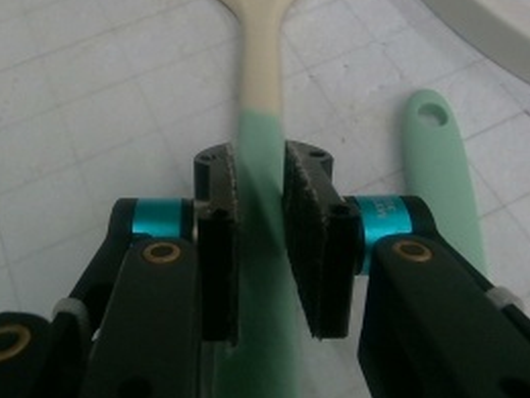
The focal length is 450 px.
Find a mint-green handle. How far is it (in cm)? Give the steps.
Location: (435, 154)
Edge pixels: (408, 190), (470, 178)
Apparent span = √((470 − 408)² + (190 − 178)²) = 63 px
True span ≈ 1.5 cm
Distance = focal length × true span / apparent span = 450 × 1.5 / 63 = 10.7 cm
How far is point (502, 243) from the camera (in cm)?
10.7
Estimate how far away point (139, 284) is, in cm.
6.0
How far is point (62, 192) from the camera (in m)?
0.117
